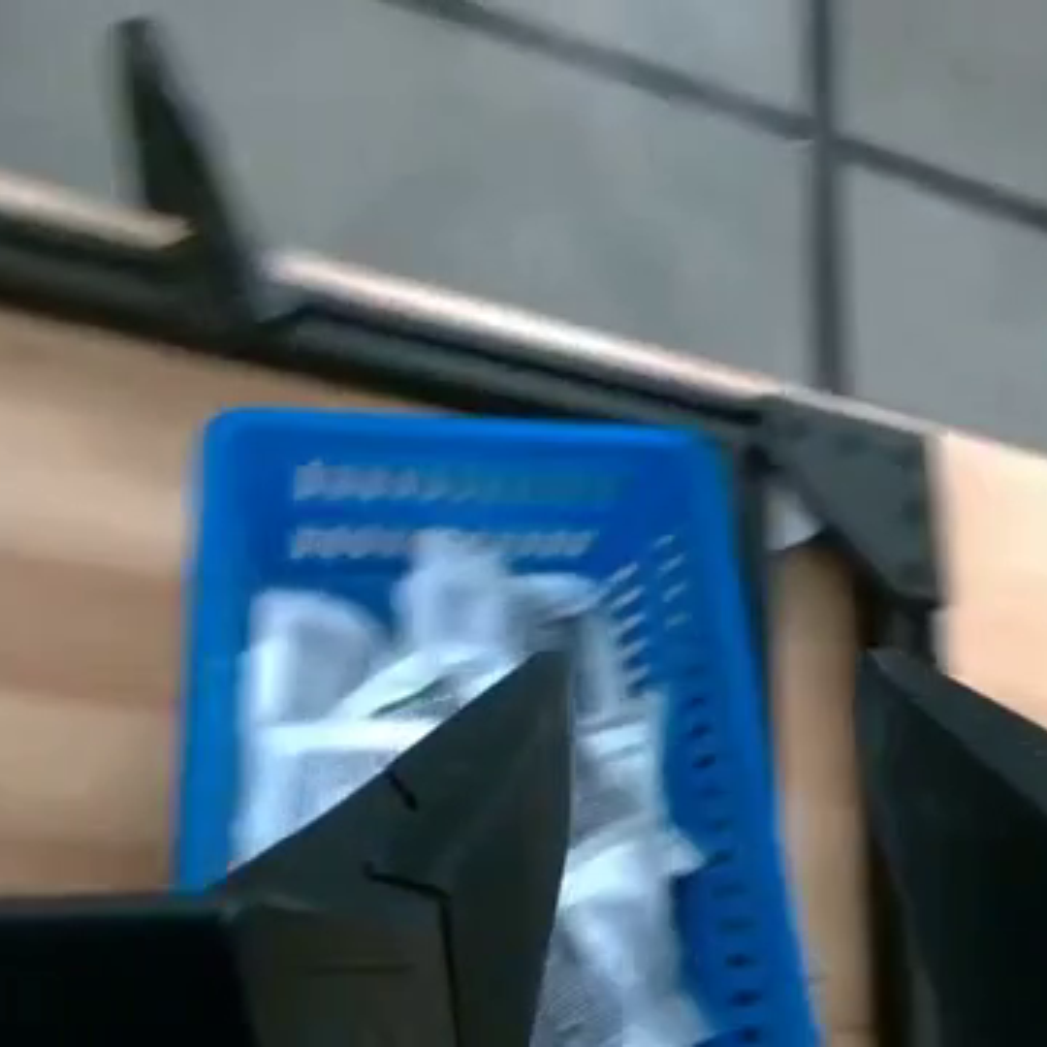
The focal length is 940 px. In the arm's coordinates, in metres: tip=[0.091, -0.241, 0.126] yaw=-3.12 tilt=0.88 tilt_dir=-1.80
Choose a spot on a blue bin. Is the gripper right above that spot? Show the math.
Blue bin: pixel (600, 504)
Where the gripper would land: (515, 851)
Error right in the picture: about 0.009 m
Error up in the picture: about 0.078 m
Picture right, in the arm's axes = (cos(yaw), sin(yaw)) = (cos(-3.12), sin(-3.12)) = (-1.000, -0.022)
Picture up, in the arm's axes = (-sin(yaw), cos(yaw)) = (0.022, -1.000)
Move = error right * picture right + error up * picture up = 0.009 * (-1.000, -0.022) + 0.078 * (0.022, -1.000) = (-0.007, -0.078) m
New position = tip + move = (0.091, -0.241) + (-0.007, -0.078) = (0.084, -0.319) m
Length of the move = sqrt((-0.007)^2 + (-0.078)^2) = 0.078 m
Lined up (within 0.02 m)? 0.078 >= 0.02, so no
